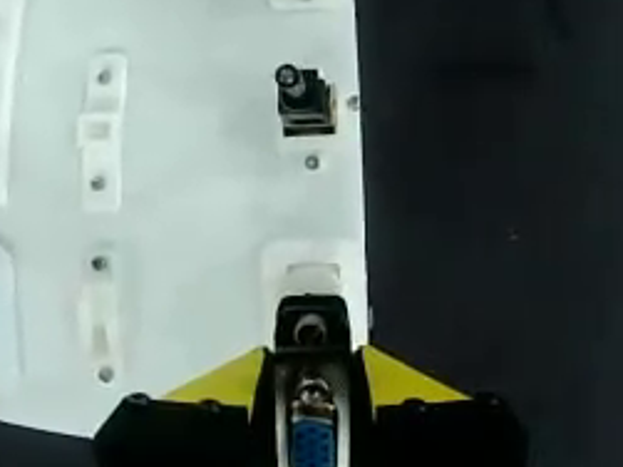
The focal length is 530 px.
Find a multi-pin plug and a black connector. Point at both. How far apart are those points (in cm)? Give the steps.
Multi-pin plug: at (309, 455), depth ≈ 8.7 cm
Black connector: at (304, 100), depth ≈ 15.6 cm
Gap in the image plane ≈ 7.3 cm
Depth gap = 15.6 - 8.7 = 6.9 cm
Straight-line distance = √(gap in the image plane² + depth gap²) = √(7.3² + 6.9²) = 10.0 cm
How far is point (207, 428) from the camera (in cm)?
7.5
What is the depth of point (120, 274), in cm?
17.7
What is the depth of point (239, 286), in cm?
17.6
